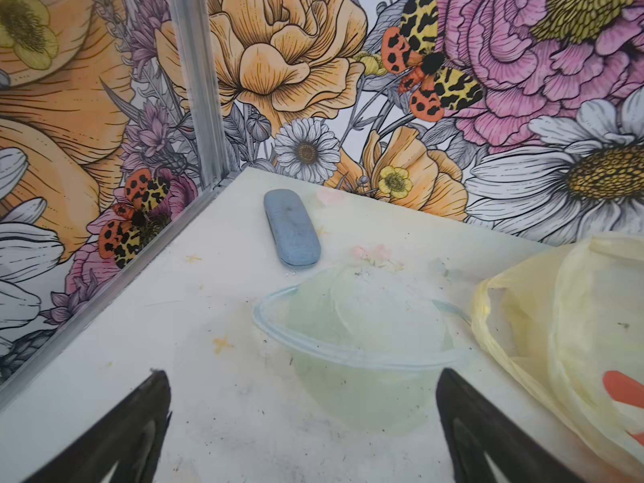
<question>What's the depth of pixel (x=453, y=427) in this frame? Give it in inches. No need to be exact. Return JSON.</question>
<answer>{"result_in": 3}</answer>
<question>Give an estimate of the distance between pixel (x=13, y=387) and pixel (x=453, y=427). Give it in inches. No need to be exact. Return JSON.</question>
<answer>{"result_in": 17}</answer>
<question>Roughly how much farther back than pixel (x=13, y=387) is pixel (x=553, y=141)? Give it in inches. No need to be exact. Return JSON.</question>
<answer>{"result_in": 5}</answer>
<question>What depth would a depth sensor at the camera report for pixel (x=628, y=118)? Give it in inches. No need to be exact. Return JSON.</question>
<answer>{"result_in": 14}</answer>
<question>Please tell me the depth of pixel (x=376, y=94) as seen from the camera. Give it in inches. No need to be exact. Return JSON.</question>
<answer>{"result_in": 16}</answer>
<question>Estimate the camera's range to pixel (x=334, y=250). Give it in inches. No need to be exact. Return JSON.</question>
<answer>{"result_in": 16}</answer>
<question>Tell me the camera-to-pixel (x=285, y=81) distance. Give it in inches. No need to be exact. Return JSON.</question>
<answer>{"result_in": 17}</answer>
